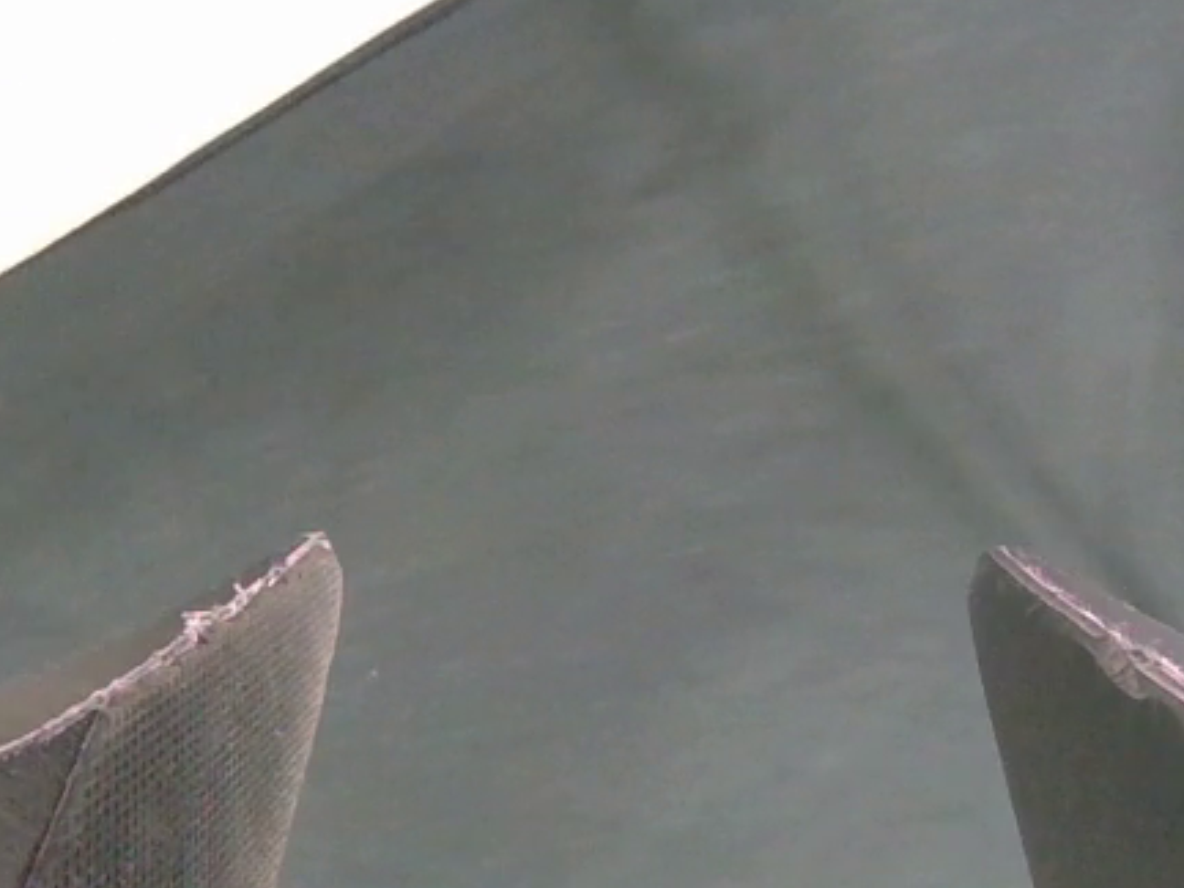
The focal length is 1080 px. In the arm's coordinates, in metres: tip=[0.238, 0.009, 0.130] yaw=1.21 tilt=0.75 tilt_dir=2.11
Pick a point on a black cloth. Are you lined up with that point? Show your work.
Black cloth: at (853, 217)
Where the gripper would land, going straight down: (414, 388)
Error right in the picture ≈ 0.120 m
Error up in the picture ≈ 0.031 m
Picture right, in the arm's axes = (cos(yaw), sin(yaw)) = (cos(1.21), sin(1.21)) = (0.353, 0.936)
Picture up, in the arm's axes = (-sin(yaw), cos(yaw)) = (-0.936, 0.353)
Move = error right × picture right + error up × picture up = 0.120 × (0.353, 0.936) + 0.031 × (-0.936, 0.353) = (0.013, 0.123) m
Target = tip + move = (0.238, 0.009) + (0.013, 0.123) = (0.251, 0.132) m
Distance to move = √(0.013² + 0.123²) = 0.124 m
Lined up (within 0.02 m)? 0.124 ≥ 0.02, so no
